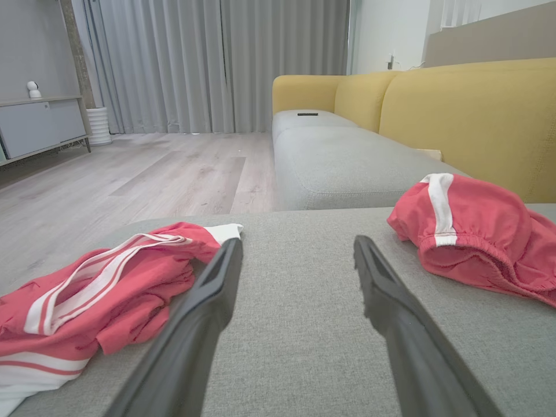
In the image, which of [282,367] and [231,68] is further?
[231,68]

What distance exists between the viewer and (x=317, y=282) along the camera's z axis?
12.45 inches

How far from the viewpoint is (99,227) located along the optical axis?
4.330 feet

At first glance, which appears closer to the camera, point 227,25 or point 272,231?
point 272,231

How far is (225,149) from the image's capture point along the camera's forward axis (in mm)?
2835

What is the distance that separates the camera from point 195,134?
12.213ft

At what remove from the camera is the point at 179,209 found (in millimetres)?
1480

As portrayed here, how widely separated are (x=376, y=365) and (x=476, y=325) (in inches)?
4.42

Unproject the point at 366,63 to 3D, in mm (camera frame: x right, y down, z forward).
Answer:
(890, -1456, 2833)

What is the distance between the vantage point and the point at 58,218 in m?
1.421

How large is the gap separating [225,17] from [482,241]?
389.1 centimetres

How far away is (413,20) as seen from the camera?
1.865 meters

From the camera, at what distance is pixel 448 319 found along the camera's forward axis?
0.258 m

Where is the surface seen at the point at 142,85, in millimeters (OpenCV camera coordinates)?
(-1655, -1512, 3600)

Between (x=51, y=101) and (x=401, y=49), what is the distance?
8.817 ft

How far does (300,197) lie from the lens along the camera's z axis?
30.40 inches

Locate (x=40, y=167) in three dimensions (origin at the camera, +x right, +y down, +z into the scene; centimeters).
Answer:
(-188.9, -32.9, 231.6)

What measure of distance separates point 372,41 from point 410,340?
10.306ft

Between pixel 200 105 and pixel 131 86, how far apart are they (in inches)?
32.91

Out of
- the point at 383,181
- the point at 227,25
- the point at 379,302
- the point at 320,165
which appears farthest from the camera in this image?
the point at 227,25

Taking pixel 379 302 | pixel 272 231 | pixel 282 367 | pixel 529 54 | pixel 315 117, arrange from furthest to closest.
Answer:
pixel 315 117
pixel 529 54
pixel 272 231
pixel 282 367
pixel 379 302

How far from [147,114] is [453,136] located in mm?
3699

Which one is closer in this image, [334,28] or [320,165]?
[320,165]
